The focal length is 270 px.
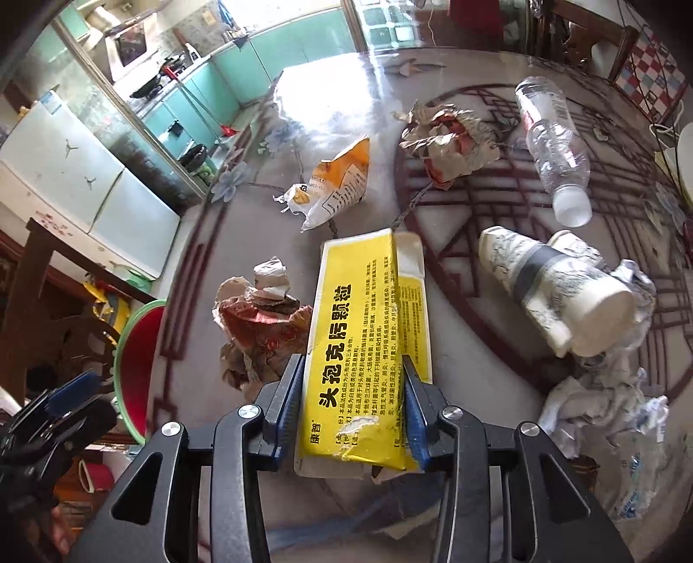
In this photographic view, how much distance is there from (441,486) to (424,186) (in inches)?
8.80

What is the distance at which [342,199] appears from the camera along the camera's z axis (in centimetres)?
19.5

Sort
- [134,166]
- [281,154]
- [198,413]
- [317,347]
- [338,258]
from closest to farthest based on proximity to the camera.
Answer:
[317,347] → [338,258] → [198,413] → [281,154] → [134,166]

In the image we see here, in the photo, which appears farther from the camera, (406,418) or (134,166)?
(134,166)

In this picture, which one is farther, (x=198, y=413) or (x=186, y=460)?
(x=198, y=413)

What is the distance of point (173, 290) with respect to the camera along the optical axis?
24.2 cm

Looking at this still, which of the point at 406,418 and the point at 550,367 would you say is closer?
the point at 406,418

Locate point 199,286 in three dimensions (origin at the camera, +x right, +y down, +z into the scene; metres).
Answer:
(-0.144, -0.006, 0.232)

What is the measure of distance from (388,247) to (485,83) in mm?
354

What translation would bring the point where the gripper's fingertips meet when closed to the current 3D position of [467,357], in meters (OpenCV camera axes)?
(0.072, 0.003, 0.020)

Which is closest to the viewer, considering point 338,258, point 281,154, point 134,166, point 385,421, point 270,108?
point 385,421

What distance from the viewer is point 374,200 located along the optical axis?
213 mm

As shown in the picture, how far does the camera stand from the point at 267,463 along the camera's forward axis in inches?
2.59

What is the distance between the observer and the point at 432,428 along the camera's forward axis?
74 mm

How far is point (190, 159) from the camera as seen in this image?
146.9 centimetres

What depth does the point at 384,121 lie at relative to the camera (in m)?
0.257

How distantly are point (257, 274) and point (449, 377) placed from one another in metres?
0.131

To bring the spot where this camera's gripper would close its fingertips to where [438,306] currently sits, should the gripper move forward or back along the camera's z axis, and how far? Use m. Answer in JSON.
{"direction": "forward", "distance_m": 0.037}

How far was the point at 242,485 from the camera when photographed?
0.049m

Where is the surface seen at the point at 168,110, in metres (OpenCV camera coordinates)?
(-1.308, -1.327, 1.273)

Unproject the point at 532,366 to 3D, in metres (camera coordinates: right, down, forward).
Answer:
(0.116, 0.046, 0.134)

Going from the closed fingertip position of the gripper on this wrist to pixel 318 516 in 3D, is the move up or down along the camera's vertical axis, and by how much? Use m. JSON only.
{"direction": "down", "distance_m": 0.112}

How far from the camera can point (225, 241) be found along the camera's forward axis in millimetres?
245

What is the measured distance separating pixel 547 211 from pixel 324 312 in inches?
7.71

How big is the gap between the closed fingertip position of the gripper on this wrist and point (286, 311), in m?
0.050

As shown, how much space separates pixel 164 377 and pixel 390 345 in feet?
0.745

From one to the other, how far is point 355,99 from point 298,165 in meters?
0.146
